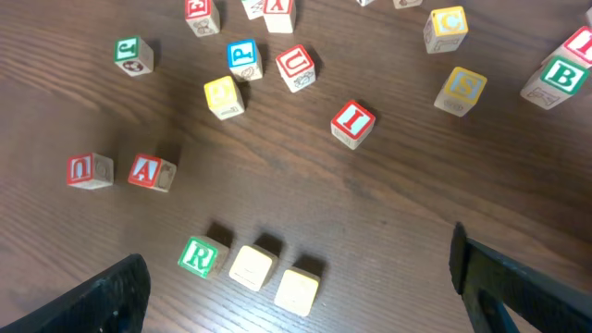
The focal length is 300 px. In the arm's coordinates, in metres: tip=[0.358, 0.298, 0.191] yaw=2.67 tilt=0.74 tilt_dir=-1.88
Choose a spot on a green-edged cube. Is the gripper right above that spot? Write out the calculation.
Green-edged cube: pixel (204, 254)
Spot straight below the gripper: (324, 264)
Offset right in the image ≈ -0.104 m
Offset up in the image ≈ 0.008 m
Image right, in the arm's axes = (cos(yaw), sin(yaw)) = (cos(2.67), sin(2.67)) = (-0.891, 0.454)
Image up, in the arm's axes = (-sin(yaw), cos(yaw)) = (-0.454, -0.891)
Move = offset right × image right + offset up × image up = -0.104 × (-0.891, 0.454) + 0.008 × (-0.454, -0.891) = (0.089, -0.054) m
Target = tip + move = (0.358, 0.298) + (0.089, -0.054) = (0.447, 0.244) m
Distance to move = √(0.089² + (-0.054)²) = 0.104 m
Lined up (within 0.02 m)? 0.104 ≥ 0.02, so no
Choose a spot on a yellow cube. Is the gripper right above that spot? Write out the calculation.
Yellow cube: pixel (223, 93)
Spot straight below the gripper: (324, 264)
Offset right in the image ≈ -0.096 m
Offset up in the image ≈ 0.163 m
Image right, in the arm's axes = (cos(yaw), sin(yaw)) = (cos(2.67), sin(2.67)) = (-0.891, 0.454)
Image up, in the arm's axes = (-sin(yaw), cos(yaw)) = (-0.454, -0.891)
Move = offset right × image right + offset up × image up = -0.096 × (-0.891, 0.454) + 0.163 × (-0.454, -0.891) = (0.012, -0.189) m
Target = tip + move = (0.358, 0.298) + (0.012, -0.189) = (0.370, 0.109) m
Distance to move = √(0.012² + (-0.189)²) = 0.189 m
Lined up (within 0.02 m)? 0.189 ≥ 0.02, so no
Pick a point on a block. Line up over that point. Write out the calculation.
Block: pixel (89, 176)
Spot straight below the gripper: (324, 264)
Offset right in the image ≈ -0.234 m
Offset up in the image ≈ 0.083 m
Image right, in the arm's axes = (cos(yaw), sin(yaw)) = (cos(2.67), sin(2.67)) = (-0.891, 0.454)
Image up, in the arm's axes = (-sin(yaw), cos(yaw)) = (-0.454, -0.891)
Move = offset right × image right + offset up × image up = -0.234 × (-0.891, 0.454) + 0.083 × (-0.454, -0.891) = (0.171, -0.180) m
Target = tip + move = (0.358, 0.298) + (0.171, -0.180) = (0.529, 0.118) m
Distance to move = √(0.171² + (-0.180)²) = 0.248 m
Already lined up (within 0.02 m)? 0.248 ≥ 0.02, so no
